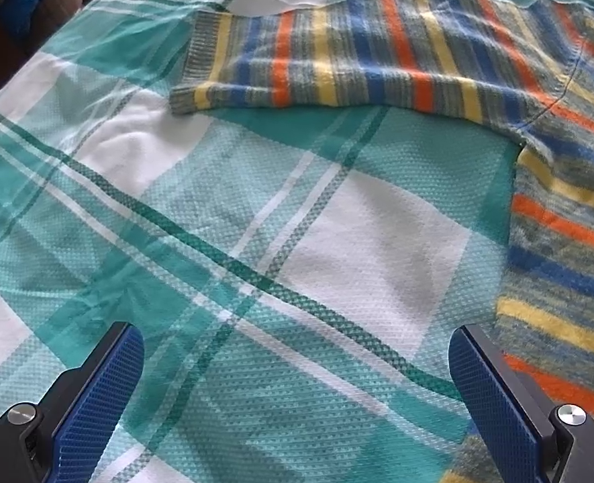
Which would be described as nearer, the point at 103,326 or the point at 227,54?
the point at 103,326

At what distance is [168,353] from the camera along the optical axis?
18.0cm

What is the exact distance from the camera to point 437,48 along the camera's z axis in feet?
0.796

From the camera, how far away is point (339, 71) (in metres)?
0.237

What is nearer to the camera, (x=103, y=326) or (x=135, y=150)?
(x=103, y=326)

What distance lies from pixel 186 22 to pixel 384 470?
0.330m

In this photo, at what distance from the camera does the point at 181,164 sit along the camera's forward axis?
0.770ft

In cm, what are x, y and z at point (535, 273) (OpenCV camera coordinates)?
(11.3, 1.7, 17.3)

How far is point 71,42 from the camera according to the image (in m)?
0.322

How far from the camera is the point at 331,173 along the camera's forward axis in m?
0.217

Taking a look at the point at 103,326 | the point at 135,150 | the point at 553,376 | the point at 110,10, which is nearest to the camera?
the point at 553,376

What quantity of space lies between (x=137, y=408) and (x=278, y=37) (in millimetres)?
254

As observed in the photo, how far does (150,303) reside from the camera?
19.4 cm

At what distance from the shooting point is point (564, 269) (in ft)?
0.562

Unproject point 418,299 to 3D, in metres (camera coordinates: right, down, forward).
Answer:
(0.054, 0.027, 0.180)

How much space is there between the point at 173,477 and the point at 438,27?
30.7 centimetres

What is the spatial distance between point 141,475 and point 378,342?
120mm

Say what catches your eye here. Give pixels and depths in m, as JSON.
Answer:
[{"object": "bed", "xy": [232, 240], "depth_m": 0.205}]
